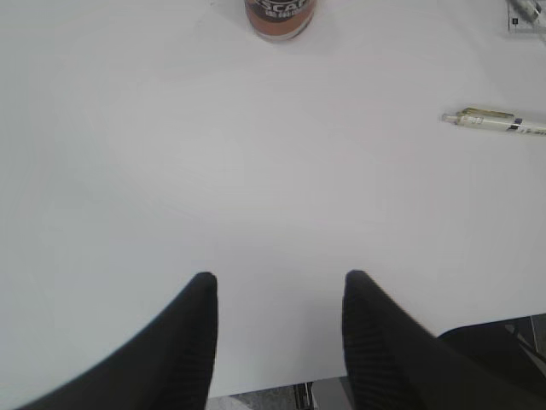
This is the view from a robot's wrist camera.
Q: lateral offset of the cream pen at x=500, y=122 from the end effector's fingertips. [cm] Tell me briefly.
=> Just about 18.3 cm to the right.
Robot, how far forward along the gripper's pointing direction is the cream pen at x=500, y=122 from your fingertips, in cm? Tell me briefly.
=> Around 24.6 cm forward.
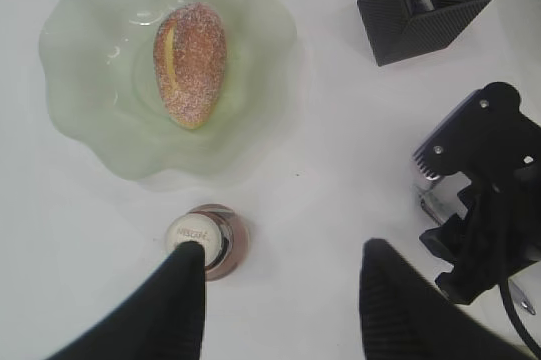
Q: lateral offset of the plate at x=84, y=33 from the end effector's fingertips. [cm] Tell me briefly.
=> Just about 17.6 cm to the left.
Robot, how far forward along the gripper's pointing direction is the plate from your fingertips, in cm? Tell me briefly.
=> Around 35.3 cm forward.
